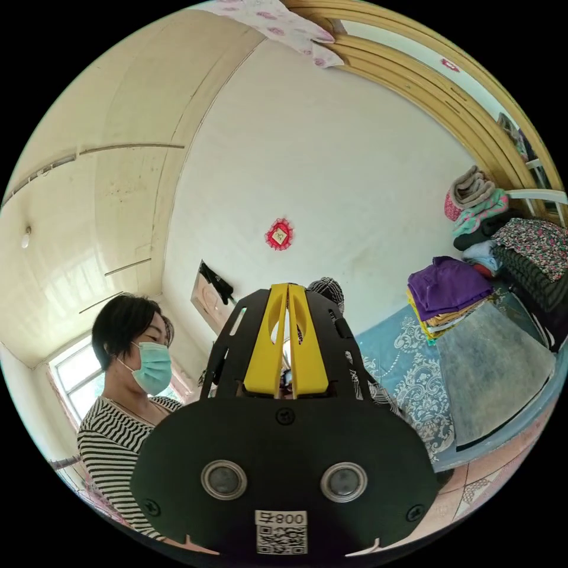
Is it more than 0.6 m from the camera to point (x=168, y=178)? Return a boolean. true
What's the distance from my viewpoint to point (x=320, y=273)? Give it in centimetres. 130.9
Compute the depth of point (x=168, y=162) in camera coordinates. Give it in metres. 1.288
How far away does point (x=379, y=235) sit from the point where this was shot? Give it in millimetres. 980
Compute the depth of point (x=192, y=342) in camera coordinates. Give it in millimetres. 3240
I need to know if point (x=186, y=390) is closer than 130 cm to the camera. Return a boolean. false
